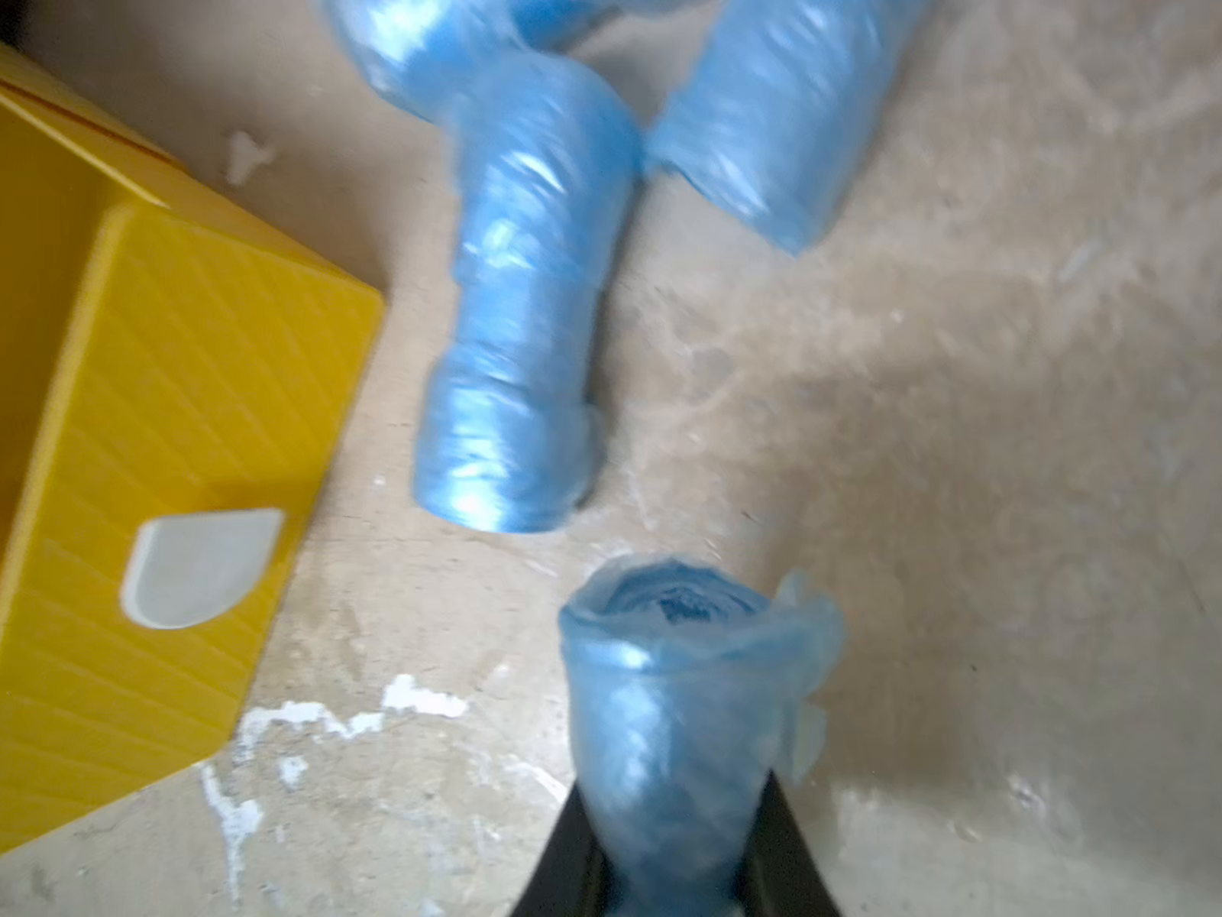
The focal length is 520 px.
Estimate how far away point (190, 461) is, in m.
0.14
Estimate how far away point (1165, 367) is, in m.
0.10
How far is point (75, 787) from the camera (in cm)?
16.0
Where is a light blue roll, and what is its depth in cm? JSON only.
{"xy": [766, 128], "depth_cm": 9.8}
